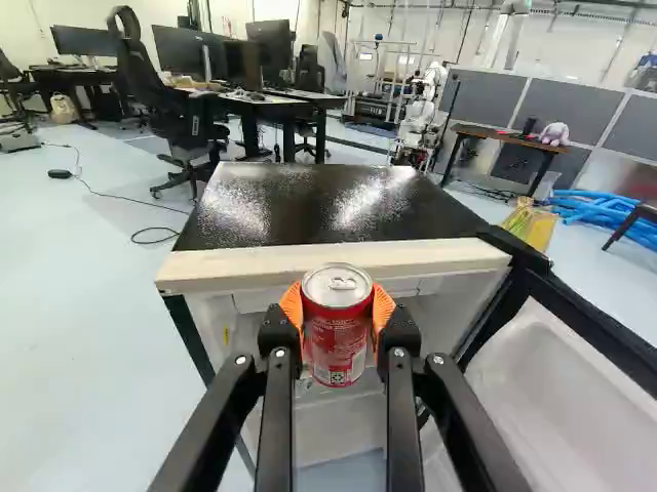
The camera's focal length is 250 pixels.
what depth is the spot at pixel (x=280, y=324) at
Give it in feet. Just the number.

0.4

what depth is the spot at pixel (x=509, y=159) at
Give it in feet. Just the number.

9.0

what depth is the small fridge at (x=231, y=265) at
Give it in feet. Just the number.

0.9

what depth is the spot at pixel (x=576, y=112) at
Give it in feet. Just the number.

7.8

what depth is the spot at pixel (x=566, y=347) at
Give it in feet. Just the number.

0.9

what depth is the spot at pixel (x=477, y=87) at
Give it in feet. Just the number.

8.5

Guess how far the spot at pixel (x=157, y=106) is from the lens. Give it in feet. Just the number.

5.3

